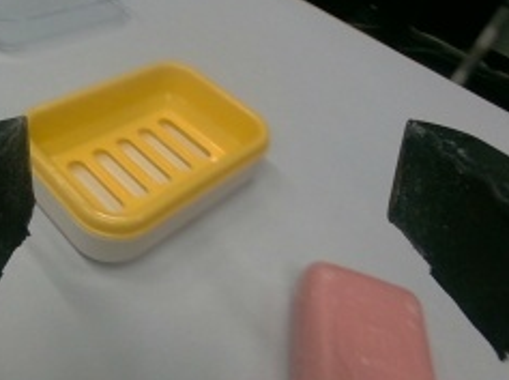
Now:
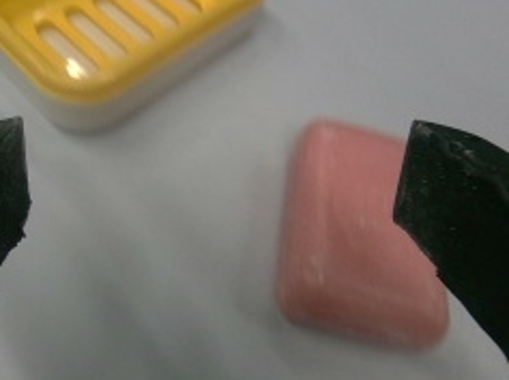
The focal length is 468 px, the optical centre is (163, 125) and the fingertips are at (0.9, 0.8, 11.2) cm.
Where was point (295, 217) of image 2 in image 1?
[302, 354]
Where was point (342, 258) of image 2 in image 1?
out of view
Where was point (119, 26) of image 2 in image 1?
[140, 169]
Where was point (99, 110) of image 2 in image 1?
[123, 243]
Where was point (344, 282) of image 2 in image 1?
out of view
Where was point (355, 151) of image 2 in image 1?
[354, 292]
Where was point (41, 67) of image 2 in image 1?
[74, 199]
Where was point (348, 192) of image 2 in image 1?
[350, 330]
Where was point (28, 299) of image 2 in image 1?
out of view
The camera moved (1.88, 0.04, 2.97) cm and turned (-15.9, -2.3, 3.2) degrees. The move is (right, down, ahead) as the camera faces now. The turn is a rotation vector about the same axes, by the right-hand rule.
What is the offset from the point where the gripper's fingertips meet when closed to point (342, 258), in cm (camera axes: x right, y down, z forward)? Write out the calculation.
In image 1: out of view, so can't triangulate
Depth by eye ≈ 15.2 cm
Right of the camera = (x − centre x) × depth ÷ focal length = (342 − 163) × 15.2 ÷ 468 = 5.8 cm
Down from the camera = (y − centre y) × depth ÷ focal length = (258 − 125) × 15.2 ÷ 468 = 4.3 cm
Offset = (right, down, depth) − fingertips = (5.8, 4.3, 15.2) − (0.9, 0.8, 11.2) = (4.9, 3.5, 4.0) cm
Would the fingertips close on that exact spot? no
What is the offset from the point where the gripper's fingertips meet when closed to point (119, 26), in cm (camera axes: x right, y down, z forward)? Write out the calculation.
In image 1: (140, 169)
Lens distortion: small
Without the rotation = (140, 169) rotated by (15.9, 2.3, -3.2) degrees = (158, 39)
Parallax in x = 158 − 119 = 39 px
Pixels from centre = 158 − 163 = -5 px
Depth = (focal length × move right − pixels from centre × move ahead) ÷ parallax = (468 × 1.88 − (-5) × 2.97) ÷ 39 = (879.84 − (-14.85)) ÷ 39 = 894.69 ÷ 39 = 22.9 cm
Right of the camera = (x − centre x) × depth ÷ focal length = (119 − 163) × 22.9 ÷ 468 = -2.2 cm
Down from the camera = (y − centre y) × depth ÷ focal length = (26 − 125) × 22.9 ÷ 468 = -4.8 cm
Offset = (right, down, depth) − fingertips = (-2.2, -4.8, 22.9) − (0.9, 0.8, 11.2) = (-3.1, -5.6, 11.7) cm
Would the fingertips close on that exact spot? no
